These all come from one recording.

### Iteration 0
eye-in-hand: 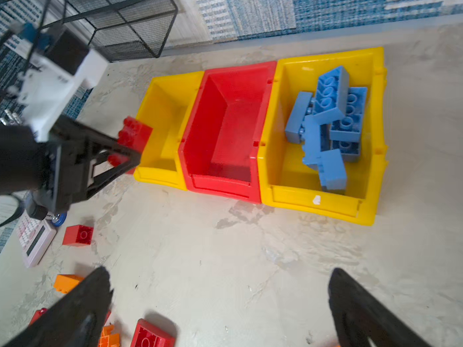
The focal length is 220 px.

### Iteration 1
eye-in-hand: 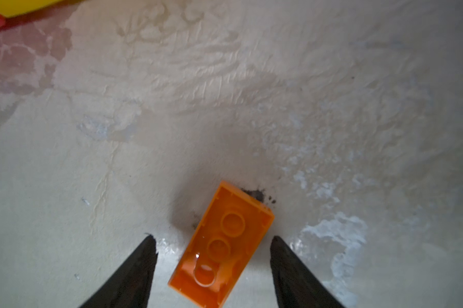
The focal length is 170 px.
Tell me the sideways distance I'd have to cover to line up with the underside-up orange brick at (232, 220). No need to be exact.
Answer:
Right 0.01 m.
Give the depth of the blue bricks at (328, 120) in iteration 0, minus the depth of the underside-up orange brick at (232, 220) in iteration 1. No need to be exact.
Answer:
0.18 m.
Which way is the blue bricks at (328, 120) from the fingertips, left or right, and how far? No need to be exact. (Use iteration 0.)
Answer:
Right 0.13 m.
